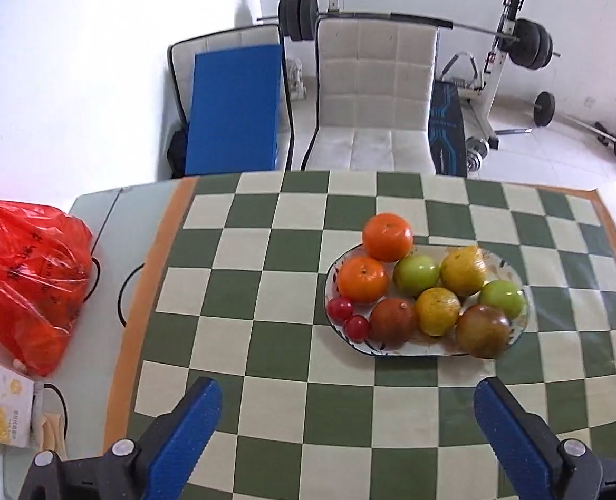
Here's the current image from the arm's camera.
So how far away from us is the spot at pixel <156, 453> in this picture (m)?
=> The spot at pixel <156, 453> is at a depth of 0.07 meters.
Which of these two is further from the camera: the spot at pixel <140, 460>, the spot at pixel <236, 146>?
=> Depth comparison of the spot at pixel <140, 460> and the spot at pixel <236, 146>: the farther is the spot at pixel <236, 146>.
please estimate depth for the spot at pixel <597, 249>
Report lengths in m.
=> The distance between the lens and the spot at pixel <597, 249> is 0.42 meters.
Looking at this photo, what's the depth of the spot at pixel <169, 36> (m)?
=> The z-distance from the camera to the spot at pixel <169, 36> is 0.87 meters.
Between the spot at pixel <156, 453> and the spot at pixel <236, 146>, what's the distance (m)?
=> The spot at pixel <156, 453> and the spot at pixel <236, 146> are 0.97 meters apart.
